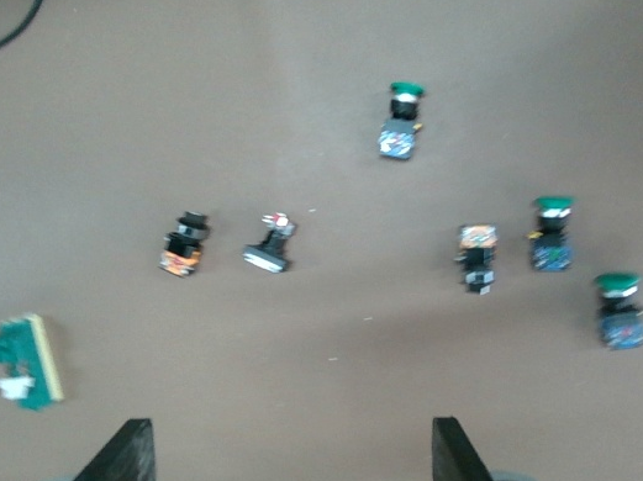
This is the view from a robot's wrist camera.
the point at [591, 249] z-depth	523 millimeters
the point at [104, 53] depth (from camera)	590 millimeters
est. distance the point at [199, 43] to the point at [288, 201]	212 millimeters
